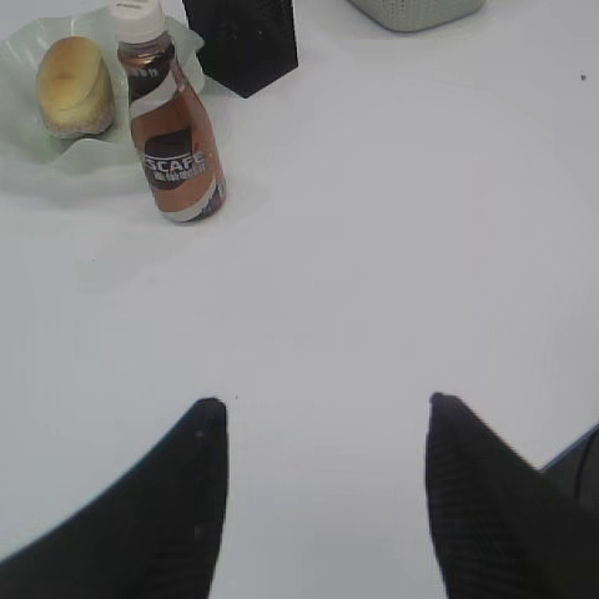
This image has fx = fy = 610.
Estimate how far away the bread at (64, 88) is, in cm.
51.9
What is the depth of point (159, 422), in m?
0.384
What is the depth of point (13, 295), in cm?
45.5
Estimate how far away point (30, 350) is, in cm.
42.4
